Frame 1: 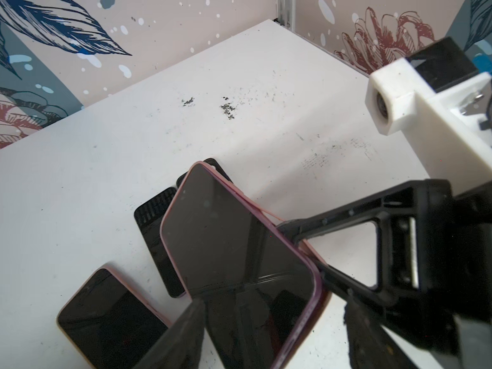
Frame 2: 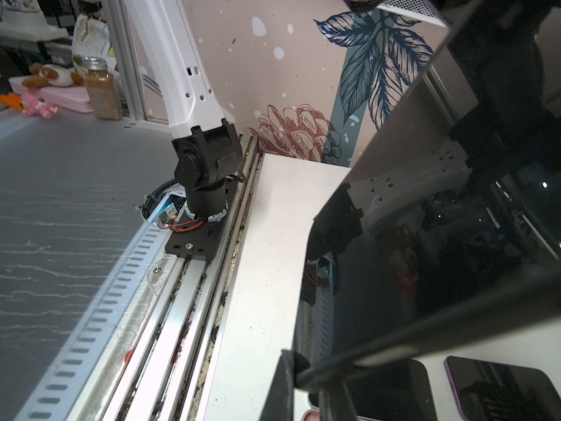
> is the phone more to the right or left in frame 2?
right
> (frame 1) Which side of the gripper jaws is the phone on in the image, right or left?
left
